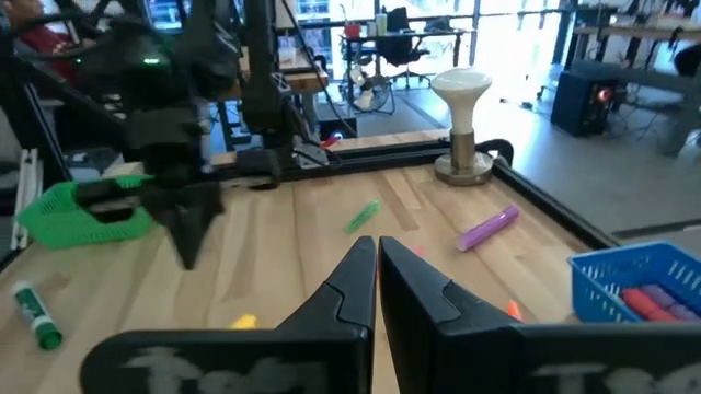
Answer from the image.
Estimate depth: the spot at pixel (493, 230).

Approximately 46.1 centimetres.

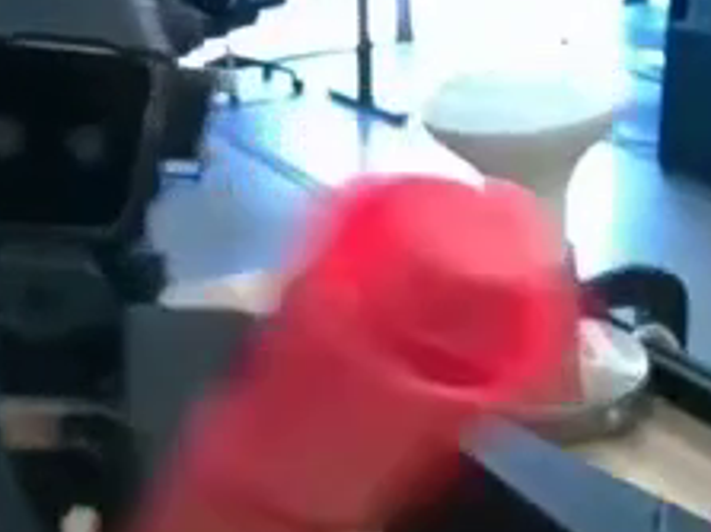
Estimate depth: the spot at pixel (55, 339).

Approximately 20.1 centimetres.

